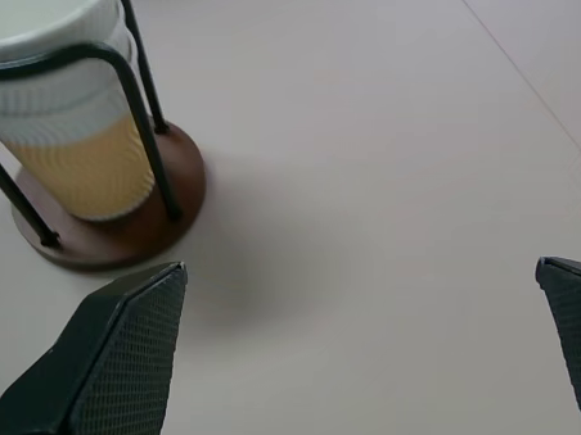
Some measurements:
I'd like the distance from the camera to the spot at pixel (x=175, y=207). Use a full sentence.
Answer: Seen from the camera, the spot at pixel (x=175, y=207) lies at a depth of 28.0 cm.
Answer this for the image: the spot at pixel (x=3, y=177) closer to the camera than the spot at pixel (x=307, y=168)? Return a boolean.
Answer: true
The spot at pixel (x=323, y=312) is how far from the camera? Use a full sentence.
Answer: The scene depth at the spot at pixel (x=323, y=312) is 26.5 cm.
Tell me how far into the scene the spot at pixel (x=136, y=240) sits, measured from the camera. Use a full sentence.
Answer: From the lens, the spot at pixel (x=136, y=240) is about 28.1 cm away.
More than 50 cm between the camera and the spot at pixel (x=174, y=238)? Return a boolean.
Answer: false
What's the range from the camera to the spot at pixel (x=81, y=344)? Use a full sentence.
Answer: The spot at pixel (x=81, y=344) sits 6.9 cm from the camera.
